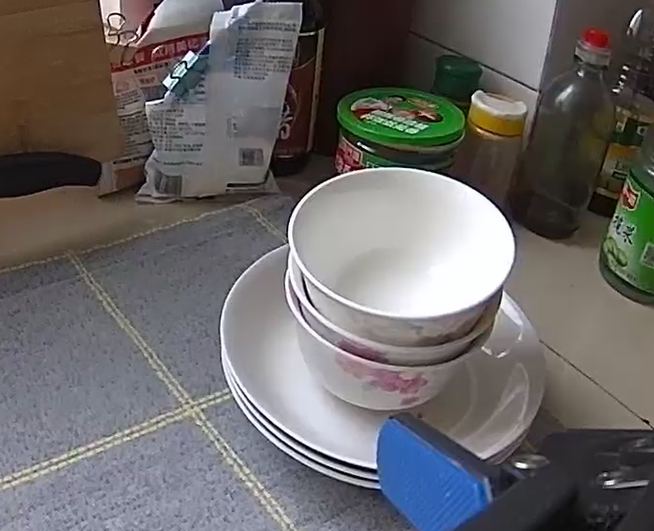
What distance is point (633, 521) from the camera at? Answer in a sentence. The camera is 85 mm from point (633, 521).
Who's farther from the camera here, point (485, 41) or point (568, 405)? Answer in a sentence. Point (485, 41) is further.
how far behind point (21, 300), depth-wise, is point (456, 170)? Tell me briefly. Around 153 mm deeper.
Quick one: depth of point (156, 73)? Answer in a sentence. That's 533 mm.
Compute the depth of point (71, 55) in camera coordinates. Answer in a sentence. The camera is 445 mm from point (71, 55).
distance point (71, 55) and point (456, 170)
Tell me briefly. Around 313 mm.
